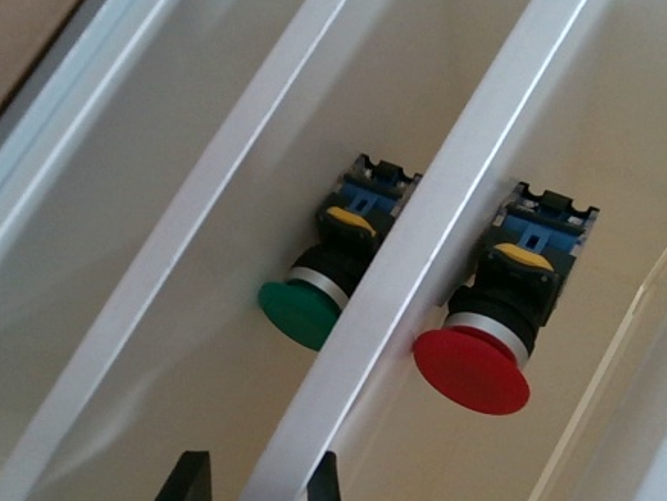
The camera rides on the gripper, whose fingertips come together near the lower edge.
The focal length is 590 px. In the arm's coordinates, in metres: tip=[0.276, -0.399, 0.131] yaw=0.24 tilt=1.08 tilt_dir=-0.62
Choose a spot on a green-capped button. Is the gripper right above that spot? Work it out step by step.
Green-capped button: pixel (296, 307)
Spot straight below the gripper: (146, 397)
Offset right in the image ≈ 0.063 m
Offset up in the image ≈ -0.011 m, ignoring height (the point only appears above the landing spot because of the viewpoint)
Image right, in the arm's axes = (cos(yaw), sin(yaw)) = (cos(0.24), sin(0.24)) = (0.971, 0.238)
Image up, in the arm's axes = (-sin(yaw), cos(yaw)) = (-0.238, 0.971)
Move = offset right × image right + offset up × image up = 0.063 × (0.971, 0.238) + (-0.011) × (-0.238, 0.971) = (0.064, 0.004) m
New position = tip + move = (0.276, -0.399) + (0.064, 0.004) = (0.340, -0.395) m
Distance to move = √(0.064² + 0.004²) = 0.064 m
Lined up (within 0.02 m)? 0.064 ≥ 0.02, so no
